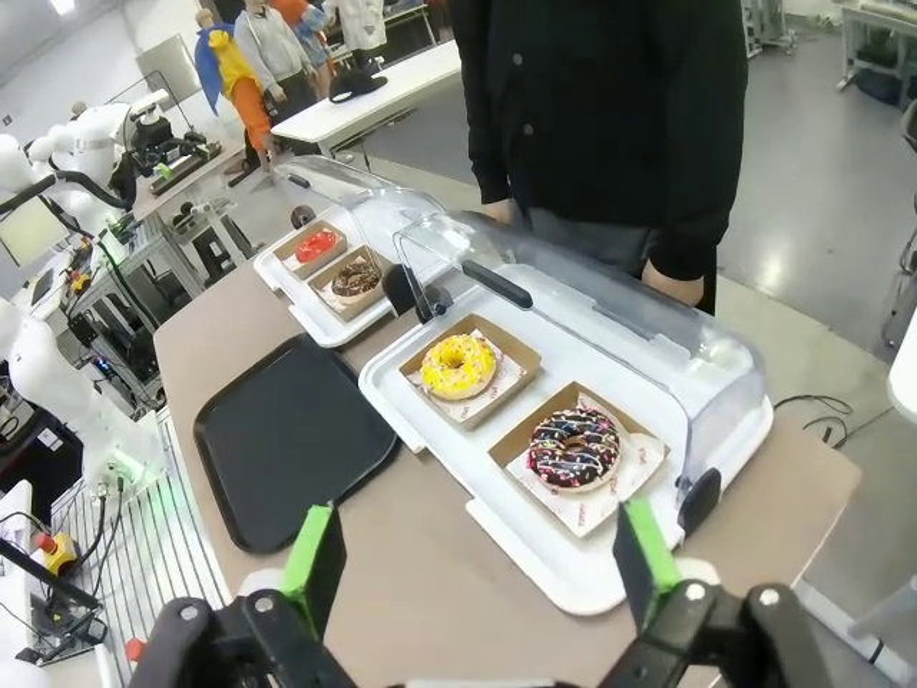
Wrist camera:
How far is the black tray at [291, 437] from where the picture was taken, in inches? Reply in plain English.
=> The black tray at [291, 437] sits 26.3 in from the camera.
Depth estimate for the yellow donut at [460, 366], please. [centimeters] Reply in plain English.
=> From where the picture was taken, the yellow donut at [460, 366] is about 61.4 cm away.
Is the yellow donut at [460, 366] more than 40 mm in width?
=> Yep
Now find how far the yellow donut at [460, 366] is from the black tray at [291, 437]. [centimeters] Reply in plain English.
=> The segment joining the black tray at [291, 437] and the yellow donut at [460, 366] has a length of 24.9 cm.
